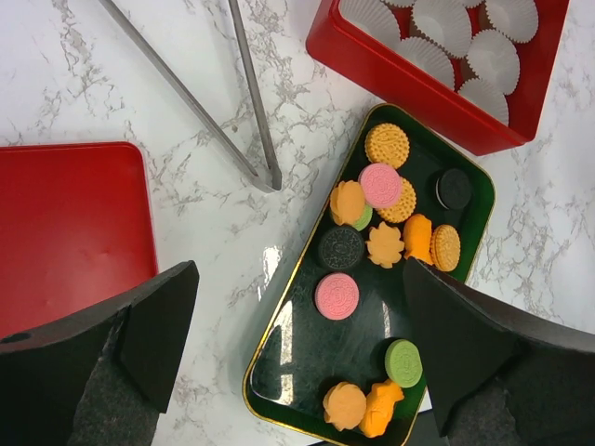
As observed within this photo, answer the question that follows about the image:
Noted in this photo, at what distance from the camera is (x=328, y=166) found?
356 mm

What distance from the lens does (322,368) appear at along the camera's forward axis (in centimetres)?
34.4

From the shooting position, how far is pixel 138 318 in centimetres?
9.9

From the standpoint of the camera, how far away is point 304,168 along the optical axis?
34.7 cm

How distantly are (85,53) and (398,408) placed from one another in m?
0.427

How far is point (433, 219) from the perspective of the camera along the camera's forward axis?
39.5 cm

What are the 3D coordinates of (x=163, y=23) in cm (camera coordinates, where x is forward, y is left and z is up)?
(30.5, 11.8, 16.9)

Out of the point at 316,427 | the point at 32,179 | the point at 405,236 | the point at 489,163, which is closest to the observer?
the point at 32,179

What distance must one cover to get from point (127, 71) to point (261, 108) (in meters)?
0.112

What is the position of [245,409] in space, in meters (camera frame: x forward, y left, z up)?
(0.320, 0.050, -0.163)

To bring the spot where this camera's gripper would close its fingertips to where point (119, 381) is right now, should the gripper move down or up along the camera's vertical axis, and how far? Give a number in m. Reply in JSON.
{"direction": "down", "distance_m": 0.020}

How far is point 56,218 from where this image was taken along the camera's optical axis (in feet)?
0.880

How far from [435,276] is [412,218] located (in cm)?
25.7

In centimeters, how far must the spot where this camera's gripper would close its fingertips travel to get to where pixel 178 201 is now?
19.0

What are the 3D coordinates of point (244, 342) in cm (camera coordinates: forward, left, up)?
(32.1, 5.2, -10.4)

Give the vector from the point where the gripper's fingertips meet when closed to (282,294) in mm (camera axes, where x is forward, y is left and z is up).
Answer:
(162, 16, -41)

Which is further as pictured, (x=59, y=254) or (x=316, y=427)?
(x=316, y=427)

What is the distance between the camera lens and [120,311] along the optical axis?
92 millimetres

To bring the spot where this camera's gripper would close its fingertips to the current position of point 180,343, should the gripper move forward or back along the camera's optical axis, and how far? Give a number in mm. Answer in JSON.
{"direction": "back", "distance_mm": 18}

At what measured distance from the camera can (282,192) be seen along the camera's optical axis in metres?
0.339

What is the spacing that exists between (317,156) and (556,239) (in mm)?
351

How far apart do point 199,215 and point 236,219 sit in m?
0.032

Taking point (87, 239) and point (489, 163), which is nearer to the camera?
point (87, 239)

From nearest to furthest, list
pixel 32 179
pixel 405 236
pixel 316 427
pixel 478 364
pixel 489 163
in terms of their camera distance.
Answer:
pixel 478 364, pixel 32 179, pixel 316 427, pixel 405 236, pixel 489 163

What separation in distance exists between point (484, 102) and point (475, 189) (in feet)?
0.322

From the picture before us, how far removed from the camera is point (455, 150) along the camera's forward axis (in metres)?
0.383

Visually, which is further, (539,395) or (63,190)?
(63,190)
